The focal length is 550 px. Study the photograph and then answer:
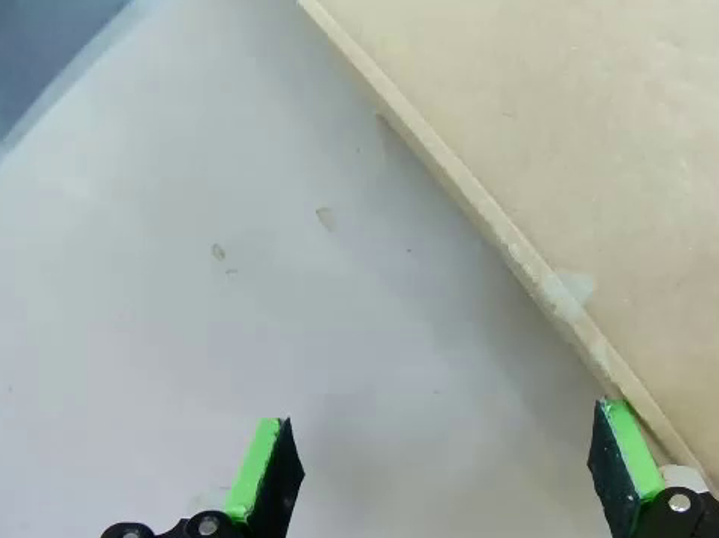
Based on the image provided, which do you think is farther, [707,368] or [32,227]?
[32,227]

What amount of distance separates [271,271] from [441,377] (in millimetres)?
96

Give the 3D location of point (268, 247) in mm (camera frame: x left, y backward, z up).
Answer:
(45, -267, 11)

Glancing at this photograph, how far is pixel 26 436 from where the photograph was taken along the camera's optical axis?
303 millimetres

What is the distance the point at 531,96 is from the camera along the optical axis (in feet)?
0.400

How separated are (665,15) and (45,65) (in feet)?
6.006

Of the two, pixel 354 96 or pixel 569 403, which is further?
pixel 354 96

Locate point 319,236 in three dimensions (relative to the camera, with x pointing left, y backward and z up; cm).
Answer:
(1.9, -26.0, 1.5)

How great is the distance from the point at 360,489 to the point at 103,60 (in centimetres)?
30.2

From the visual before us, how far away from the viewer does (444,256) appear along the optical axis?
243 mm

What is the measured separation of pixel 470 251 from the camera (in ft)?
0.790

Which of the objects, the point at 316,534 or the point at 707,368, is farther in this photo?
the point at 316,534

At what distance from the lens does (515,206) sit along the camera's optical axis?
132mm

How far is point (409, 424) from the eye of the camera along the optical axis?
9.43 inches

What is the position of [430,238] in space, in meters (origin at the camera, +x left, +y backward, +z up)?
(-0.032, -0.246, 0.014)

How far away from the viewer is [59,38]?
4.779ft

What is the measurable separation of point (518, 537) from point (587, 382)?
78mm

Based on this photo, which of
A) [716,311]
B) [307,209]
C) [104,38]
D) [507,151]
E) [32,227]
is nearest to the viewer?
[716,311]

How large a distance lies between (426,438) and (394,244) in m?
0.090

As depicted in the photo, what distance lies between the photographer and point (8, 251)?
322 millimetres

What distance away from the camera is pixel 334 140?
0.264 metres

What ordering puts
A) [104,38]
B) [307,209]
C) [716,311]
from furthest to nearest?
[104,38], [307,209], [716,311]
